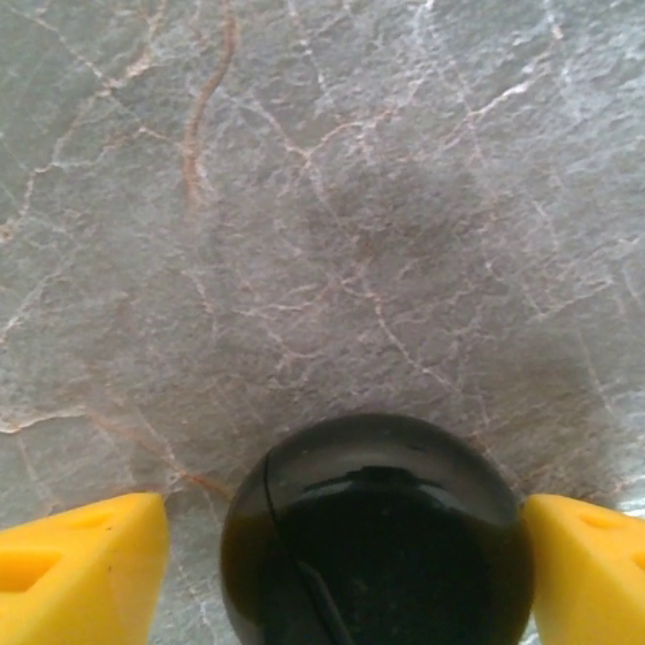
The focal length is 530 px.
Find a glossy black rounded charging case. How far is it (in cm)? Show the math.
Position in the image: (372, 531)
Edge pixels: (223, 530), (524, 530)
Size in the image = 524 - 223 = 301 px
True size ≈ 4.5 cm
Depth = focal length × true size / size in the image = 530 × 4.5 / 301 = 7.9 cm
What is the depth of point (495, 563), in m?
0.074
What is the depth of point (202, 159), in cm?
8.8
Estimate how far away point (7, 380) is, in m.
0.098
